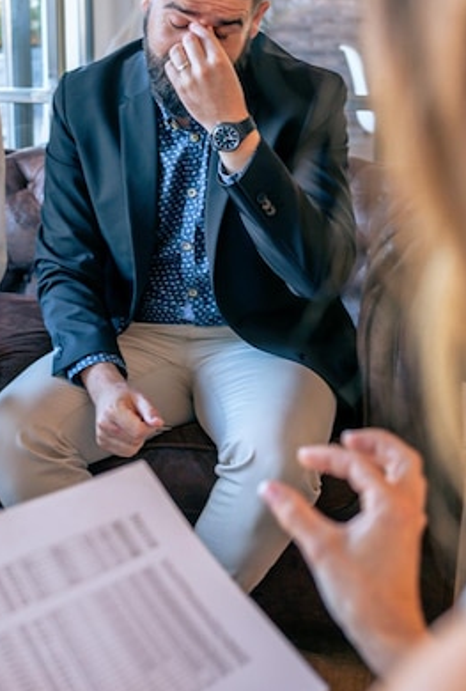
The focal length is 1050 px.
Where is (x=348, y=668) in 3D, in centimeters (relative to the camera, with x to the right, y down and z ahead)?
(23, 65, 213)

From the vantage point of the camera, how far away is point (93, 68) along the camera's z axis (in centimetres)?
214

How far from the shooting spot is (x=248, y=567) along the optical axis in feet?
5.96

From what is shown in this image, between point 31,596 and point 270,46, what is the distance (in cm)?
150

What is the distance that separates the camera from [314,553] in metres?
0.81

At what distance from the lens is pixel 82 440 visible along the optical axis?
6.48 ft

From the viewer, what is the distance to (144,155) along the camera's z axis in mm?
2067

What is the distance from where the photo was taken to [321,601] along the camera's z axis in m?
2.14

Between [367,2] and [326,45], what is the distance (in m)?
5.17

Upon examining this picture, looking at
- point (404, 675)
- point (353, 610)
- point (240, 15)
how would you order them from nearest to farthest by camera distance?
point (404, 675) < point (353, 610) < point (240, 15)

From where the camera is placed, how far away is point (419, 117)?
0.57 m

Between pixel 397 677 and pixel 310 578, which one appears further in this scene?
pixel 310 578

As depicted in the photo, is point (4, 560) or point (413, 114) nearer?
point (413, 114)

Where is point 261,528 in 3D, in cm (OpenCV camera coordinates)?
(5, 31, 179)

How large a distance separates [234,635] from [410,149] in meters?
0.48

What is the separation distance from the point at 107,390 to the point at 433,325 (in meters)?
1.17

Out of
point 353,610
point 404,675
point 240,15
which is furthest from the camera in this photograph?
point 240,15

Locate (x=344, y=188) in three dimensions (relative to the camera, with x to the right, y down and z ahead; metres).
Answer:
(0.21, -0.30, 2.03)

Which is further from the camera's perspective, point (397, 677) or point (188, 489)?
point (188, 489)

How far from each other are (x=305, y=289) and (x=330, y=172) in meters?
0.25

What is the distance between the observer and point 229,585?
0.93 meters

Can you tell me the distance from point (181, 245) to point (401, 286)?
1106 millimetres

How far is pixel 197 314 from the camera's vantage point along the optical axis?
2105mm
